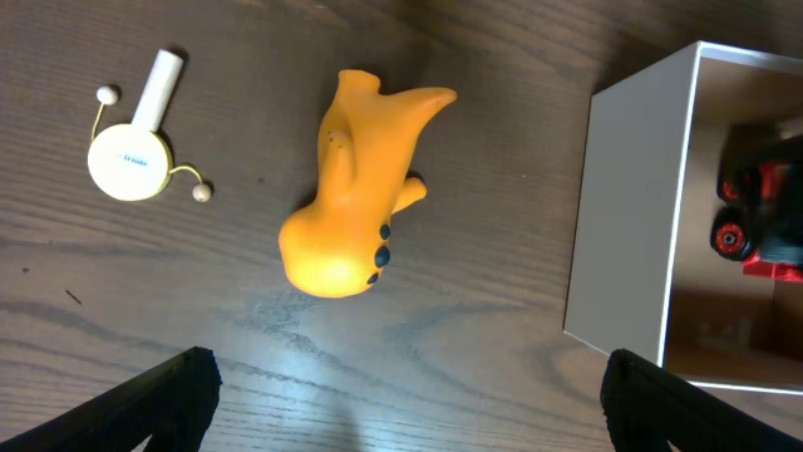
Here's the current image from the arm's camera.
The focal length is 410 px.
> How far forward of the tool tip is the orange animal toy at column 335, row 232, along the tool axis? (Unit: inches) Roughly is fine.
Approx. 5 inches
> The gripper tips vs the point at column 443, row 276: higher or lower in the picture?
Lower
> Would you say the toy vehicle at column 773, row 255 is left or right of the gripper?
Right
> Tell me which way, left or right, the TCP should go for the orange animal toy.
Left
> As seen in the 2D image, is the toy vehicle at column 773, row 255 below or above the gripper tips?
Above
